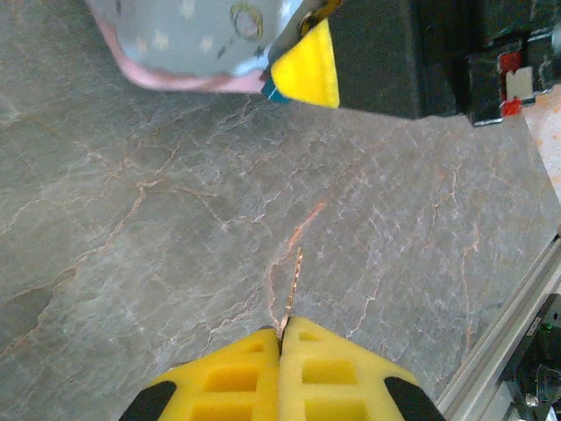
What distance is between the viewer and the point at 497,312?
1.248 feet

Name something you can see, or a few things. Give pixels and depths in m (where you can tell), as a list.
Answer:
- key [294, 282]
- light-blue tin [176, 39]: 0.142 m

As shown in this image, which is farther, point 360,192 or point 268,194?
point 360,192

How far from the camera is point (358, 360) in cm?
7.0

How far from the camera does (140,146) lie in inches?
7.71

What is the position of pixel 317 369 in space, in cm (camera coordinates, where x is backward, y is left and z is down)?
(-7.1, -0.9, 3.3)

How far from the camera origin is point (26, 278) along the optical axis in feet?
0.500

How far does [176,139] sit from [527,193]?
0.535 metres

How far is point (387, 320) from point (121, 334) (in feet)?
0.657

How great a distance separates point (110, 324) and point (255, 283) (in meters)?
0.085

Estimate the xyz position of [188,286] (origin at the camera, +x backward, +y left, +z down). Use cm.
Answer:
(-19.3, 4.9, 4.2)

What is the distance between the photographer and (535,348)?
0.390 m

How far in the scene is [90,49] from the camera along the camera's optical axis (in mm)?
192

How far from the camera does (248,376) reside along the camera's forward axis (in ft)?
0.234

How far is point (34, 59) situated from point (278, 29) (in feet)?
0.414

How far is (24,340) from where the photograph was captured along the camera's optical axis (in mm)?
147

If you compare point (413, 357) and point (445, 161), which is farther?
point (445, 161)

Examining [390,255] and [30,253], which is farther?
[390,255]
